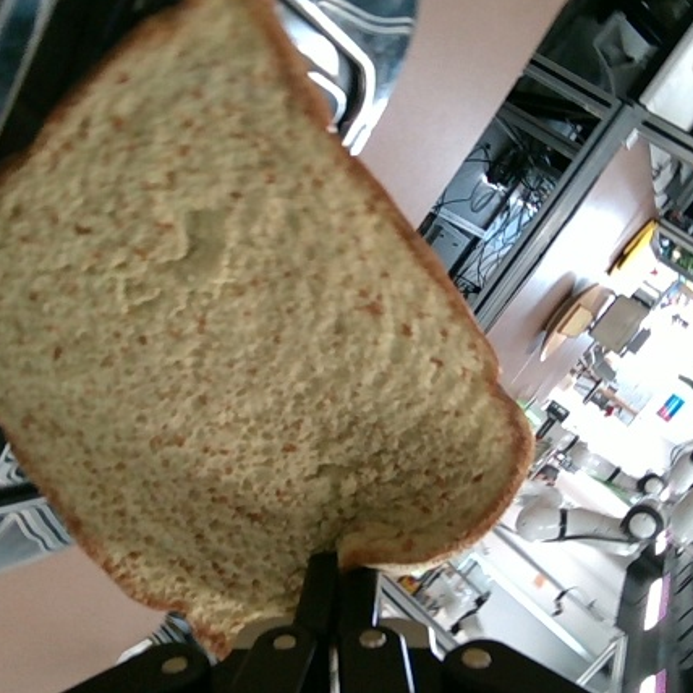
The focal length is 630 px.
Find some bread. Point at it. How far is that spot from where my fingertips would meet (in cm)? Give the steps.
Where the fingertips would meet: at (343, 588), depth: about 16.4 cm
Bread: at (224, 357), depth: about 14.0 cm
Forward = object depth - fingertip depth = 14.0 - 16.4 = -2.4 cm
Right of the fingertips: about -2.5 cm
Down from the fingertips: about -6.0 cm
Straight-line distance = sqrt(forward^2 + right^2 + down^2) = sqrt((-2.4)^2 + (-2.5)^2 + (-6.0)^2) = 6.9 cm
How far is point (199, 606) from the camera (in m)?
0.16
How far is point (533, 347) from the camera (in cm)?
196.3
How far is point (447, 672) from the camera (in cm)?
10.8
